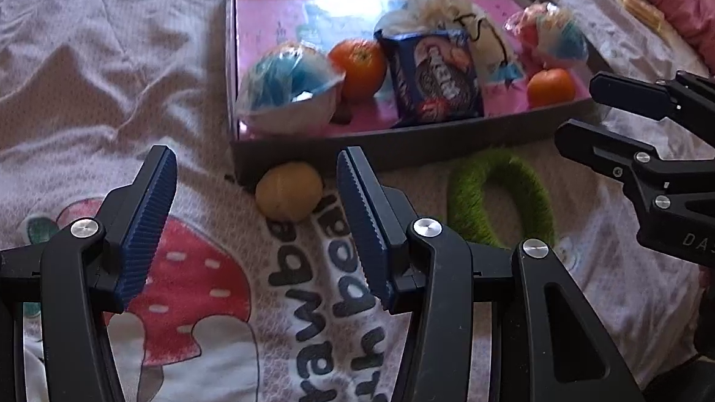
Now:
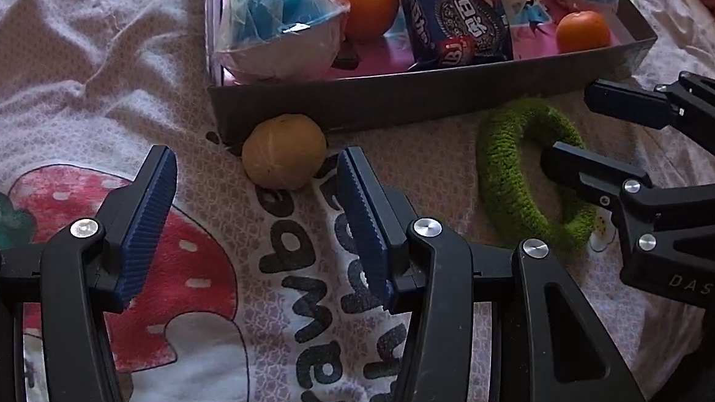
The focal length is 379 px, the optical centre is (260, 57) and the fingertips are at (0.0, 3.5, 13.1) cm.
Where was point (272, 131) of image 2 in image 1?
[280, 175]
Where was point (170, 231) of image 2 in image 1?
[197, 251]
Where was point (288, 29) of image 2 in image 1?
[295, 98]
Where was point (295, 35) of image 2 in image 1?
[301, 102]
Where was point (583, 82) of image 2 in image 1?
[551, 131]
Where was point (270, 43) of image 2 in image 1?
[281, 109]
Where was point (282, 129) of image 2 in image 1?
[288, 173]
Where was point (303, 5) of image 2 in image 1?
[308, 78]
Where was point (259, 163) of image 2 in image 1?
[269, 200]
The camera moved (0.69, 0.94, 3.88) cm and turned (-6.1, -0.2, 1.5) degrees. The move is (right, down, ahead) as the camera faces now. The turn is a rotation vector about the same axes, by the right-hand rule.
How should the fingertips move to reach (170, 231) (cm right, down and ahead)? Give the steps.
Match in image 1: (197, 251)
Lens distortion: significant, but it mostly cancels in the depth
With the camera's turn undone = (197, 251) rotated by (6.1, 0.2, -1.5) degrees = (206, 204)
Shift in x = 206 − 170 = 36 px
Pixels from centre = 206 − 260 = -54 px
Depth = (focal length × move right − pixels from centre × move ahead) ÷ shift = (379 × 0.69 − (-54) × 3.88) ÷ 36 = (261.51 − (-209.52)) ÷ 36 = 471.03 ÷ 36 = 13.1 cm
Right of the camera ≈ -3.4 cm
Down from the camera ≈ 6.7 cm
Offset = (right, down, depth) − fingertips = (-3.4, 6.7, 13.1) − (0.0, 3.5, 13.1) = (-3.4, 3.2, 0.0) cm
Between the fingers? no
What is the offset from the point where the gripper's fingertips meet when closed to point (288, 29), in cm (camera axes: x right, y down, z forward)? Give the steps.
Match in image 1: (295, 98)
Lens distortion: small
With the camera's turn undone = (295, 98) rotated by (6.1, 0.2, -1.5) degrees = (297, 57)
Shift in y = 57 − 29 = 28 px
Pixels from centre = 57 − 57 = 0 px
Depth = (focal length × move down − pixels from centre × move ahead) ÷ shift = (379 × 0.94 − 0 × 3.88) ÷ 28 = (356.26 − 0) ÷ 28 = 356.26 ÷ 28 = 12.7 cm
Right of the camera = (x − centre x) × depth ÷ focal length = (288 − 260) × 12.7 ÷ 379 = 0.9 cm
Down from the camera = (y − centre y) × depth ÷ focal length = (29 − 57) × 12.7 ÷ 379 = -0.9 cm
Offset = (right, down, depth) − fingertips = (0.9, -0.9, 12.7) − (0.0, 3.5, 13.1) = (0.9, -4.4, -0.4) cm
Between the fingers? no
